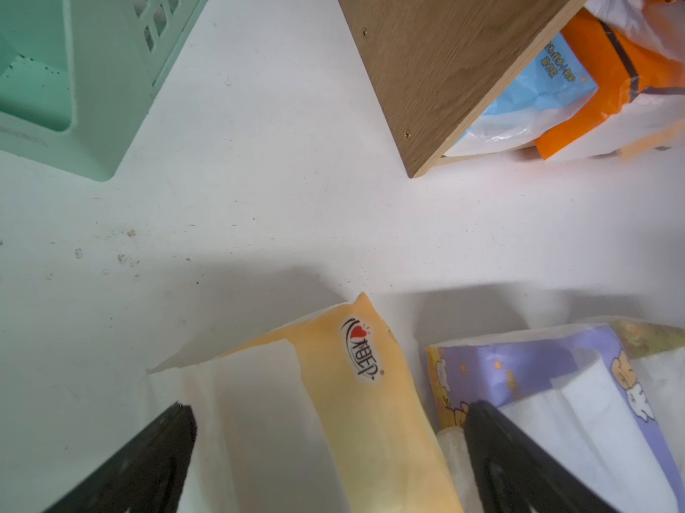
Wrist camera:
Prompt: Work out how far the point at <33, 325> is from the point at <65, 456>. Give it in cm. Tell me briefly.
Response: Best guess: 6.4 centimeters.

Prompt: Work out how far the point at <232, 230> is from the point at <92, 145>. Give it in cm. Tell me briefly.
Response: Best guess: 8.2 centimeters.

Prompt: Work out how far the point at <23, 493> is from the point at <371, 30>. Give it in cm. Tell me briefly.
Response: Best guess: 34.0 centimeters.

